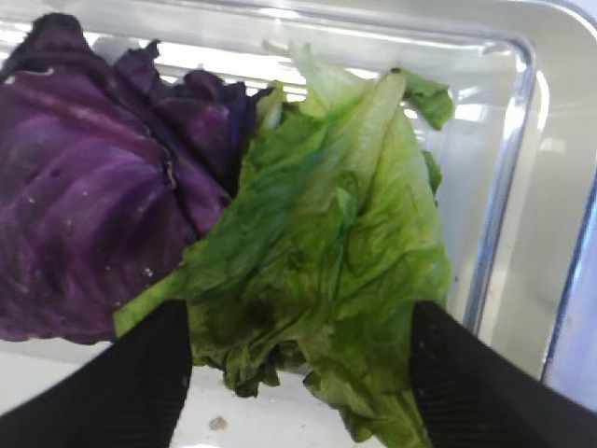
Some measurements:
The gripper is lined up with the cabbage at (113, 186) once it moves 2.2in left and 1.2in up.
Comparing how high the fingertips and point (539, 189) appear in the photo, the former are lower.
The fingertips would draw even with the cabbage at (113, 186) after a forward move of 1.2in.
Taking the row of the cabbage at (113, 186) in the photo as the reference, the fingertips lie below it.
